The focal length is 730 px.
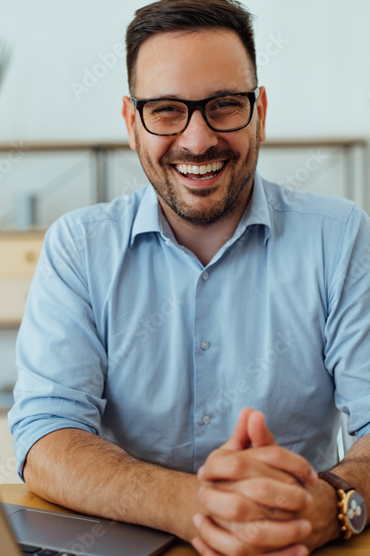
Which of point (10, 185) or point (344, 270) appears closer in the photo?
point (344, 270)

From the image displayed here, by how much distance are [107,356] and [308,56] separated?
2297 mm

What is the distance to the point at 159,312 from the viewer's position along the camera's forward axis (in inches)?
53.8

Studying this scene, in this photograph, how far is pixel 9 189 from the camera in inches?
129

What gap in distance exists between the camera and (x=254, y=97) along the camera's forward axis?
1407 mm

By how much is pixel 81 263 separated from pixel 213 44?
1.58 feet

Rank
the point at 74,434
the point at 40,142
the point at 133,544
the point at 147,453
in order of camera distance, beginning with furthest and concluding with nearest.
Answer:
the point at 40,142, the point at 147,453, the point at 74,434, the point at 133,544

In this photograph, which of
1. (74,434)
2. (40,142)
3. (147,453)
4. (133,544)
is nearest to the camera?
(133,544)

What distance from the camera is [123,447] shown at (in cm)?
136

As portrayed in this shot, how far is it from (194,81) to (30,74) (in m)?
2.09

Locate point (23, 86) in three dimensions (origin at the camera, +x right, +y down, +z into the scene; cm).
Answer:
(-72, -86, 322)

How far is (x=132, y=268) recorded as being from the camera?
140cm

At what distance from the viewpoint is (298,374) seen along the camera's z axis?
4.44 ft

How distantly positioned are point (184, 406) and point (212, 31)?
2.30ft

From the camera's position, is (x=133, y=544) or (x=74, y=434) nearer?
(x=133, y=544)

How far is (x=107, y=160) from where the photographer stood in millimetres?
3221

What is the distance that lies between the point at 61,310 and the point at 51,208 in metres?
2.03

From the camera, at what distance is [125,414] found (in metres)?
1.35

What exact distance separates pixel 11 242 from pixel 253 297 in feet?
5.84

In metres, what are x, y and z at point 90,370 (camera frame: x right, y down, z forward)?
(-0.16, 0.16, 1.29)

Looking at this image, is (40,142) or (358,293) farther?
(40,142)

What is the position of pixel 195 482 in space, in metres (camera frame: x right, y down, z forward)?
(0.01, 0.26, 0.96)

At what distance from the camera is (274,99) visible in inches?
128
